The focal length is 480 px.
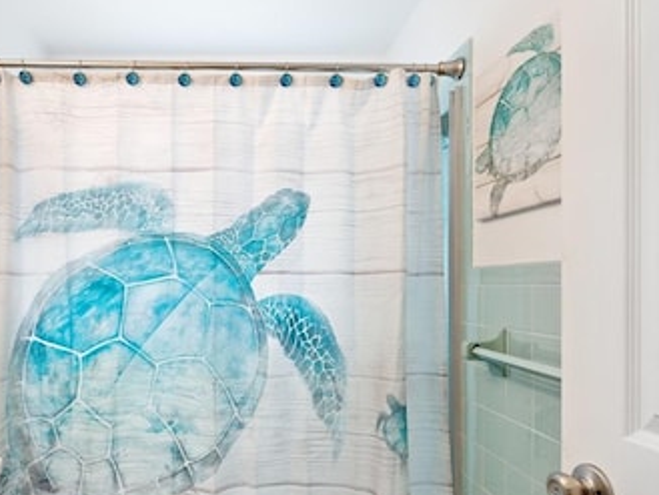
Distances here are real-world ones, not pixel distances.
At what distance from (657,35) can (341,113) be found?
3.02 feet

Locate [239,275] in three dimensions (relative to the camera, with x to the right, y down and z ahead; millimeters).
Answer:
(-281, 86, 1415)

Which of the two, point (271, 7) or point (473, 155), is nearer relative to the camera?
point (473, 155)

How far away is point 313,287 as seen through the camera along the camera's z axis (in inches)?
57.9

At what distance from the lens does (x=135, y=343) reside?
1.32m

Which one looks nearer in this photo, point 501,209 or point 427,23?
point 501,209

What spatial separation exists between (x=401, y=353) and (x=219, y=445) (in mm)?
601

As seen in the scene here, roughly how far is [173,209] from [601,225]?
3.43 ft

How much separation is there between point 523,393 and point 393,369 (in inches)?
14.0

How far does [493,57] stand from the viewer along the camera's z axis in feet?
4.62

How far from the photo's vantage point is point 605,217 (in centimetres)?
75

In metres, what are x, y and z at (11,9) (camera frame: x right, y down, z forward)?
(-1.15, -0.86, 1.59)

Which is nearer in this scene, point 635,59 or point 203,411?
point 635,59

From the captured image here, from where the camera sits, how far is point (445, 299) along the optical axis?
1.59 m

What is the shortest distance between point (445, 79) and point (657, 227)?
1116 millimetres

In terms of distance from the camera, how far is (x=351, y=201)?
1.52 m

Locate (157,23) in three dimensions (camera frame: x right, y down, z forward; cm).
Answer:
(-67, -85, 179)

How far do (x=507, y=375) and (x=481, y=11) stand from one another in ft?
3.23

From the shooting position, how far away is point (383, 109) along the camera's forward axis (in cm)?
156

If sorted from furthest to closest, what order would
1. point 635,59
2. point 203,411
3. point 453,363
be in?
point 453,363 → point 203,411 → point 635,59

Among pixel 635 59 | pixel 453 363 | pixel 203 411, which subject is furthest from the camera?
pixel 453 363

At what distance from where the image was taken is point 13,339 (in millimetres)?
1262

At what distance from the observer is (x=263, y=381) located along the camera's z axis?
1410 millimetres
